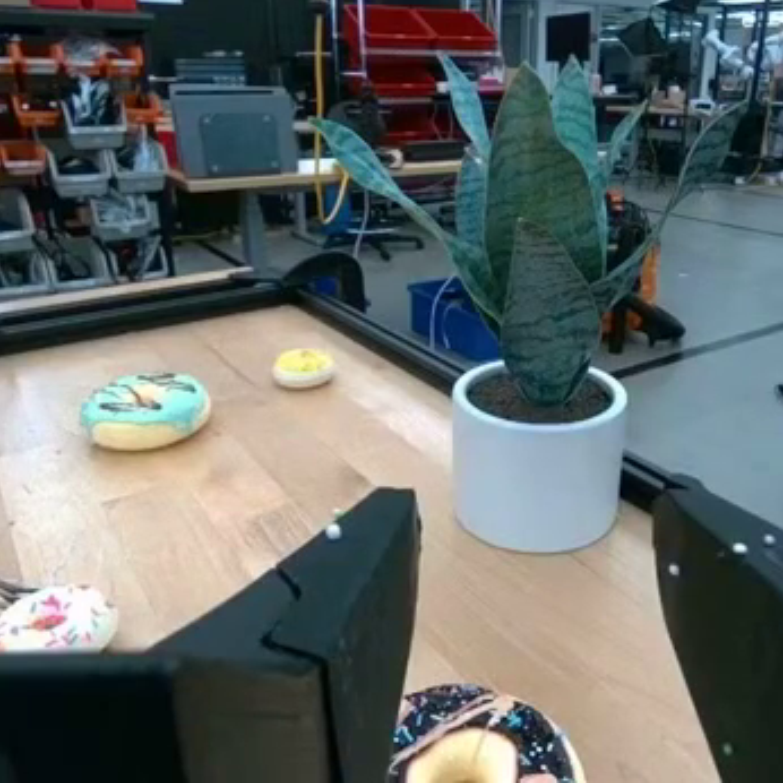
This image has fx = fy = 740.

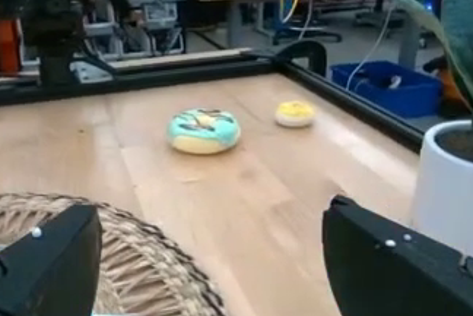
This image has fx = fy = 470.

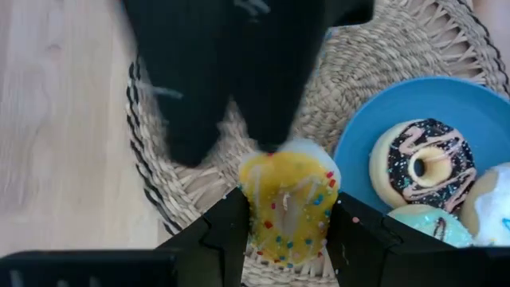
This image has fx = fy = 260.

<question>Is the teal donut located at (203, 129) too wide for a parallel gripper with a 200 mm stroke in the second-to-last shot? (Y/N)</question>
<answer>N.</answer>
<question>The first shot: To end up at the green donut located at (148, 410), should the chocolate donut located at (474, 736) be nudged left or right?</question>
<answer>Left.</answer>
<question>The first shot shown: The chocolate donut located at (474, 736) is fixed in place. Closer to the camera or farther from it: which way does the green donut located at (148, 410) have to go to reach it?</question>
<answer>Closer.</answer>
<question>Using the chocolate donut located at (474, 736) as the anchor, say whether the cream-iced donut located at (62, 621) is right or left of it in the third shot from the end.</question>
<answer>Left.</answer>
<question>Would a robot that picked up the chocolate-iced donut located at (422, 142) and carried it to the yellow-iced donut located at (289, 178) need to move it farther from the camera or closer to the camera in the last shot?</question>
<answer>Closer.</answer>
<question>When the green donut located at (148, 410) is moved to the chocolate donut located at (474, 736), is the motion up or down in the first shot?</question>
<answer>Down.</answer>
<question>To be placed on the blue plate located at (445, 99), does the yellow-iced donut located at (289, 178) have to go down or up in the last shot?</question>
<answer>Up.</answer>
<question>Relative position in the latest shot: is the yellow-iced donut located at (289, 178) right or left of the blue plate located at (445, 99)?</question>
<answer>Left.</answer>
